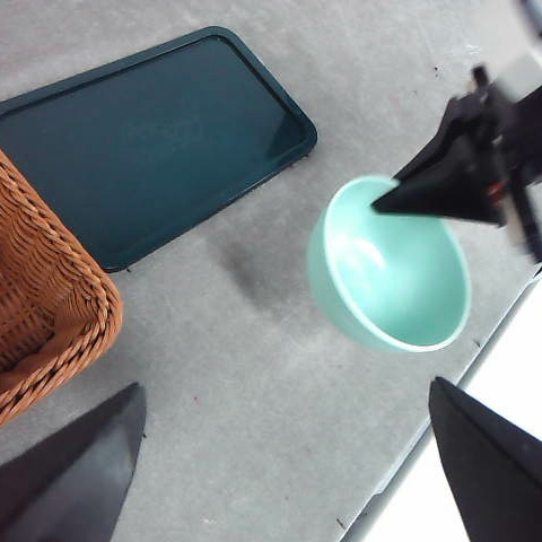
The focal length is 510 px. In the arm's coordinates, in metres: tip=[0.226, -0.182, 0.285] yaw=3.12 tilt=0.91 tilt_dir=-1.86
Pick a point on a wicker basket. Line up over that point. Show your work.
Wicker basket: pixel (38, 304)
Spot straight below the gripper: (164, 501)
Gap right in the picture ≈ -0.101 m
Gap up in the picture ≈ 0.118 m
Picture right, in the arm's axes = (cos(yaw), sin(yaw)) = (cos(3.12), sin(3.12)) = (-1.000, 0.022)
Picture up, in the arm's axes = (-sin(yaw), cos(yaw)) = (-0.022, -1.000)
Move = gap right · picture right + gap up · picture up = -0.101 · (-1.000, 0.022) + 0.118 · (-0.022, -1.000) = (0.098, -0.120) m
New position = tip + move = (0.226, -0.182) + (0.098, -0.120) = (0.324, -0.302) m
Length of the move = √(0.098² + (-0.120)²) = 0.155 m
Lined up already (within 0.02 m)? 0.155 ≥ 0.02, so no
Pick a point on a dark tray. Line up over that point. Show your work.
Dark tray: pixel (139, 146)
Spot straight below the gripper: (164, 501)
Gap right in the picture ≈ -0.055 m
Gap up in the picture ≈ 0.275 m
Picture right, in the arm's axes = (cos(yaw), sin(yaw)) = (cos(3.12), sin(3.12)) = (-1.000, 0.022)
Picture up, in the arm's axes = (-sin(yaw), cos(yaw)) = (-0.022, -1.000)
Move = gap right · picture right + gap up · picture up = -0.055 · (-1.000, 0.022) + 0.275 · (-0.022, -1.000) = (0.049, -0.276) m
New position = tip + move = (0.226, -0.182) + (0.049, -0.276) = (0.275, -0.458) m
Length of the move = √(0.049² + (-0.276)²) = 0.280 m
Lined up already (within 0.02 m)? 0.280 ≥ 0.02, so no
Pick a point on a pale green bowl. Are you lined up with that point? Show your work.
Pale green bowl: pixel (387, 273)
Spot straight below the gripper: (164, 501)
Gap right in the picture ≈ 0.152 m
Gap up in the picture ≈ 0.166 m
Picture right, in the arm's axes = (cos(yaw), sin(yaw)) = (cos(3.12), sin(3.12)) = (-1.000, 0.022)
Picture up, in the arm's axes = (-sin(yaw), cos(yaw)) = (-0.022, -1.000)
Move = gap right · picture right + gap up · picture up = 0.152 · (-1.000, 0.022) + 0.166 · (-0.022, -1.000) = (-0.156, -0.163) m
New position = tip + move = (0.226, -0.182) + (-0.156, -0.163) = (0.070, -0.345) m
Length of the move = √((-0.156)² + (-0.163)²) = 0.226 m
Lined up (within 0.02 m)? 0.226 ≥ 0.02, so no
